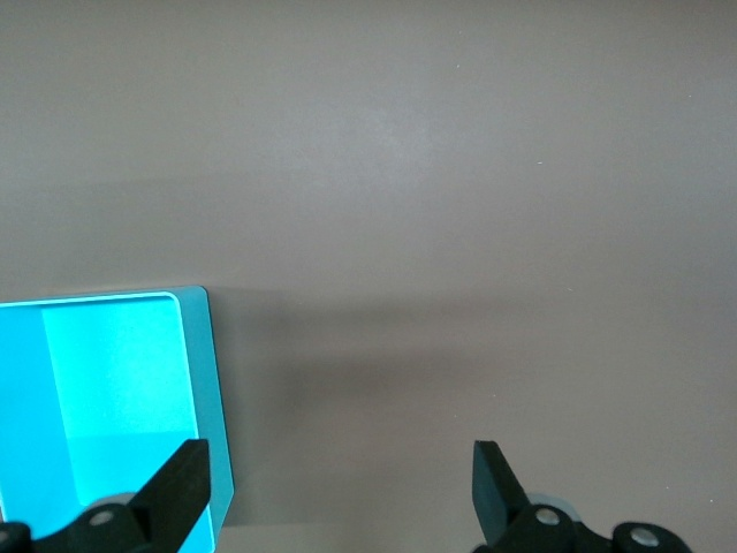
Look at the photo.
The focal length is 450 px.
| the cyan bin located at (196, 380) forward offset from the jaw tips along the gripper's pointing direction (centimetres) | 34.1 |
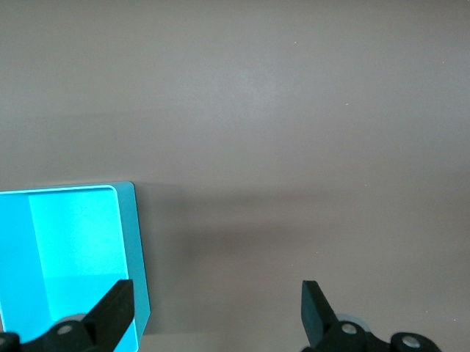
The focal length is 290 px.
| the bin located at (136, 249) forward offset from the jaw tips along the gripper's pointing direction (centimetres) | 38.6 |
